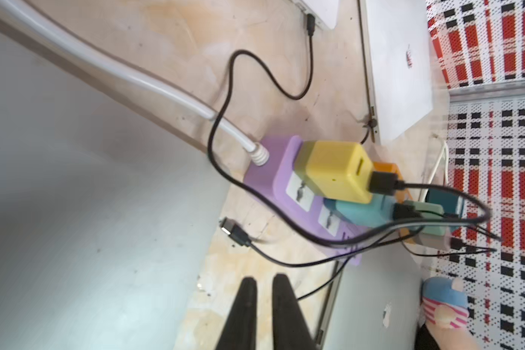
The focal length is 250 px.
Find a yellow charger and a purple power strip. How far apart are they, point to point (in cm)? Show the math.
Yellow charger: at (333, 164), depth ≈ 16.5 cm
Purple power strip: at (268, 178), depth ≈ 17.9 cm
Difference in the image plane ≈ 4.3 cm
Depth difference = 17.9 − 16.5 = 1.4 cm
Distance = √(difference in the image plane² + depth difference²) = √(4.3² + 1.4²) = 4.5 cm
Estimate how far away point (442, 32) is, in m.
0.64
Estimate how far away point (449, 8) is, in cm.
58.8
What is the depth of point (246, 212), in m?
0.20
